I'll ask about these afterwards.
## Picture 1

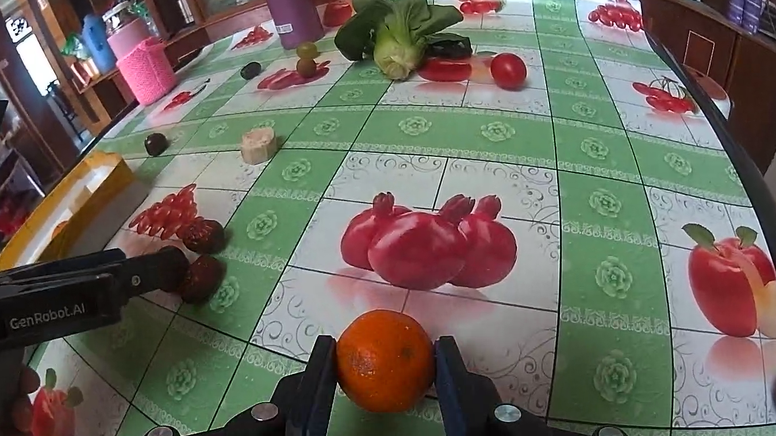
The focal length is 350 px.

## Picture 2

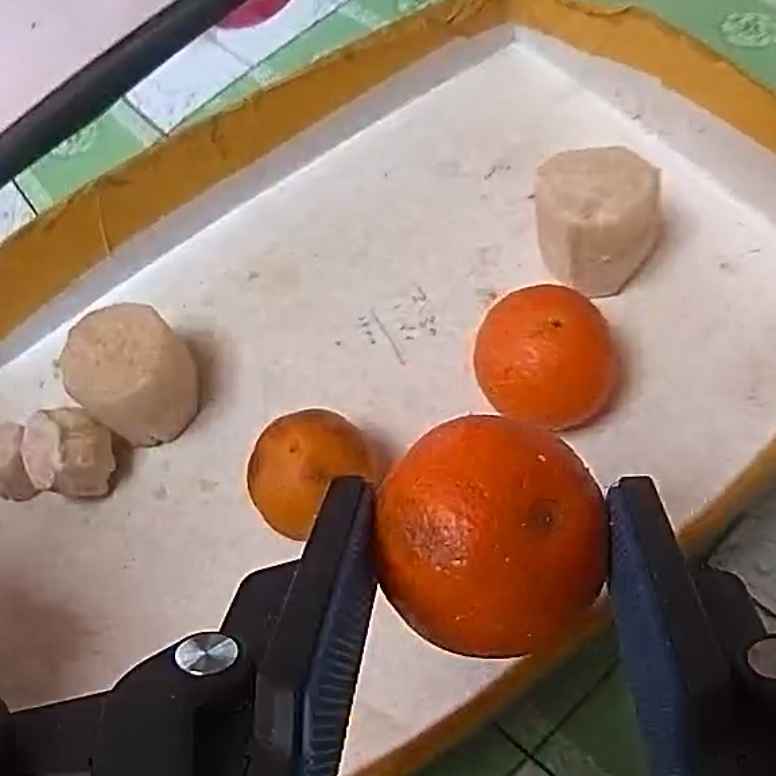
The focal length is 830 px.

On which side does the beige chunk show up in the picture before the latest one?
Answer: left
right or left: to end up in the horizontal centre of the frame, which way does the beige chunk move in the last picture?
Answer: left
